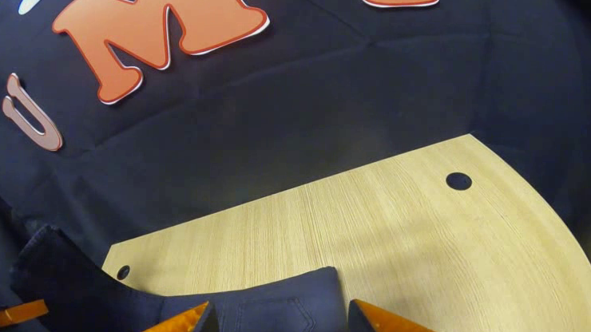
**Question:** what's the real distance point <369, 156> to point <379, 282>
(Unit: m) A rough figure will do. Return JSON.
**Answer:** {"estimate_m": 0.33}

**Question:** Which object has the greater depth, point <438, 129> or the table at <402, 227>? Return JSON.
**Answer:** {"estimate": "point <438, 129>"}

